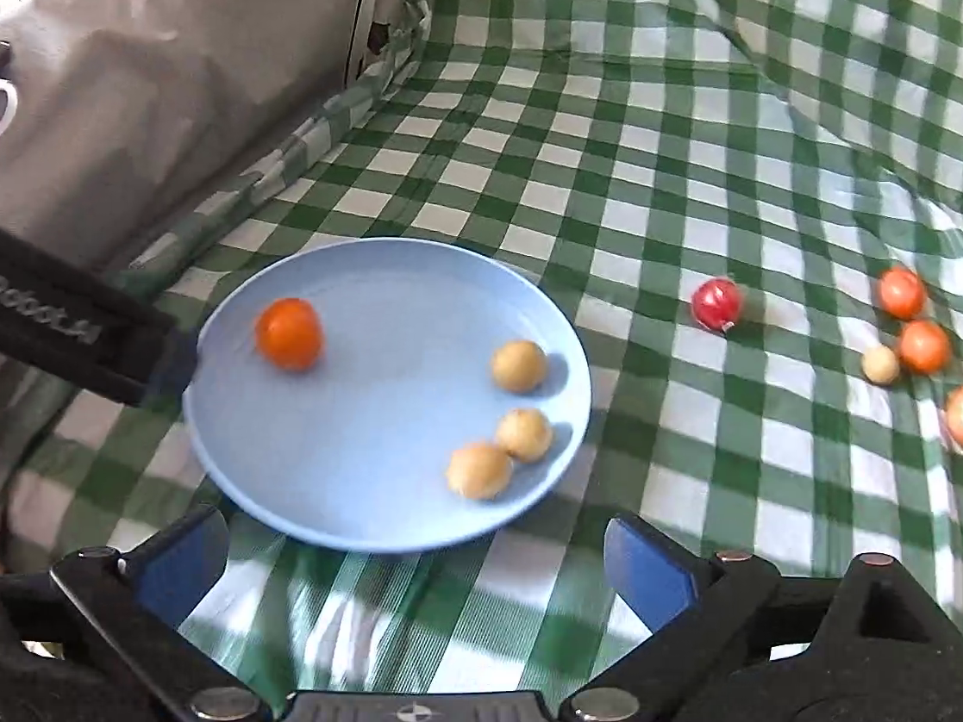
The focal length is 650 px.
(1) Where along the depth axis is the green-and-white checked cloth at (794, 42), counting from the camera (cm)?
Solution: 47.5 cm
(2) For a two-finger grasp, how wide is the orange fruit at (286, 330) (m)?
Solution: 0.034 m
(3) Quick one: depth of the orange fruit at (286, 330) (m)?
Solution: 0.318 m
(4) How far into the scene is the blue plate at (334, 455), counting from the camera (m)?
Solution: 0.298 m
